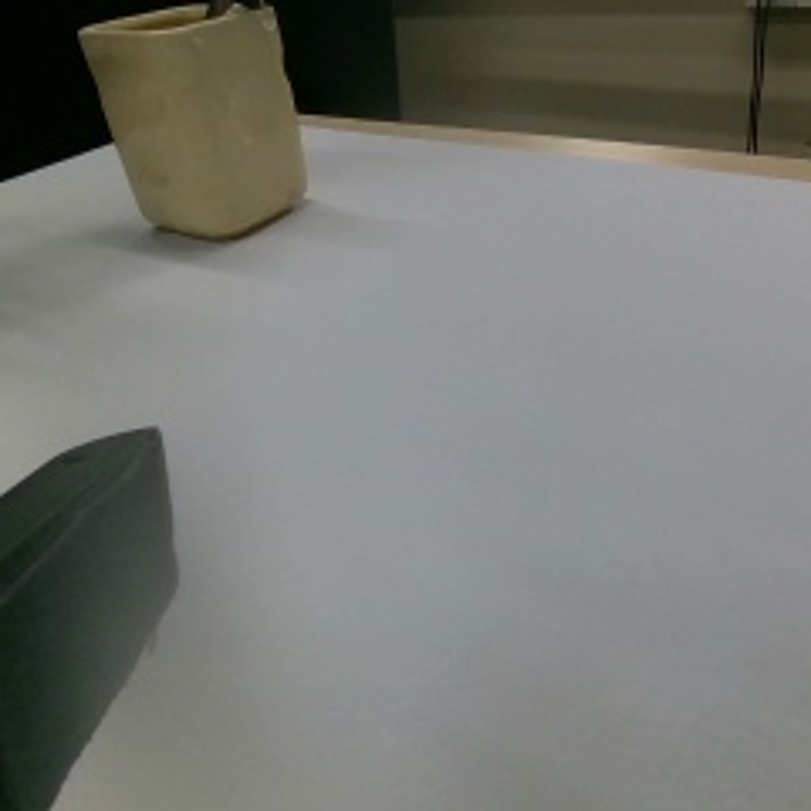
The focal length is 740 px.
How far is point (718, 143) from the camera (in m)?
1.447
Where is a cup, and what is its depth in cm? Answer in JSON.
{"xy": [187, 72], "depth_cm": 35.6}
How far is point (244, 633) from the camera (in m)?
0.186
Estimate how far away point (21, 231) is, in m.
0.458
